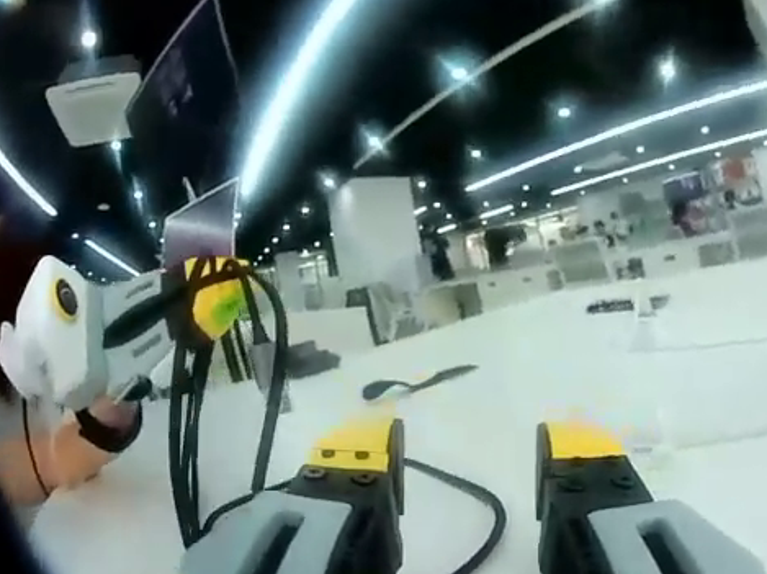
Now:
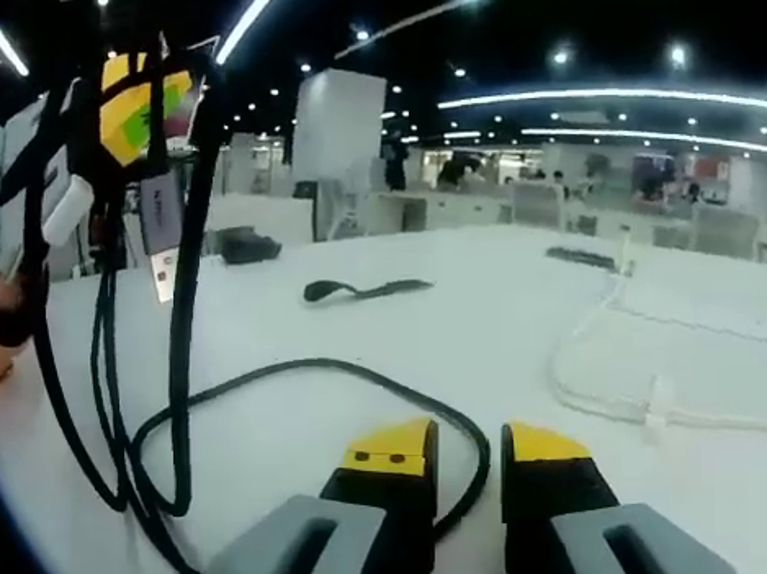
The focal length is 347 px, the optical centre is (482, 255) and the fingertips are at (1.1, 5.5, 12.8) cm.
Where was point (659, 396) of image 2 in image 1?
[695, 424]
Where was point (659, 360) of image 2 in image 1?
[696, 388]
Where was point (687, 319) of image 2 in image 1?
[717, 339]
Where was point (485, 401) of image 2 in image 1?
[522, 473]
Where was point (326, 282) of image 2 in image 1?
[380, 382]
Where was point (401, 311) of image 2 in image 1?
[450, 398]
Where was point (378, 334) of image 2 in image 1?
[430, 425]
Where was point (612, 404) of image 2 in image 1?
[651, 444]
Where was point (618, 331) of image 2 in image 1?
[655, 370]
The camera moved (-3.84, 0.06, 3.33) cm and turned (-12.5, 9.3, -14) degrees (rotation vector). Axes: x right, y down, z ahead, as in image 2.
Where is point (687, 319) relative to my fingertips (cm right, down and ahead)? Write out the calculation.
Same point in image 1: (717, 339)
Lens distortion: too large to triangulate
Depth ~ 29.3 cm
Right of the camera ~ 20.2 cm
Down from the camera ~ 6.3 cm
From the fingertips = (right, down, depth) - fingertips = (20.2, 6.3, 29.3) - (1.1, 5.5, 12.8) = (19.1, 0.8, 16.5) cm
Would closing now pinch that exact spot? no
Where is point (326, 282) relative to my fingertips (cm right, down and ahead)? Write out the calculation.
Same point in image 1: (380, 382)
Lens distortion: small
With the camera's turn undone = (380, 382) rotated by (12.5, -9.3, 14) degrees = (302, 272)
Shift in x = 302 - 326 = -24 px
Pixels from centre = 302 - 482 = -180 px
Depth = (focal length * move right - pixels from centre * move ahead) / shift = (347 * (-3.84) - (-180) * 3.33) / (-24) = (-1332.48 - (-599.4)) / (-24) = -733.08 / (-24) = 30.5 cm
Right of the camera ~ -14.8 cm
Down from the camera ~ 2.5 cm
From the fingertips = (right, down, depth) - fingertips = (-14.8, 2.5, 30.5) - (1.1, 5.5, 12.8) = (-15.9, -3.0, 17.7) cm
Would closing now pinch that exact spot? no
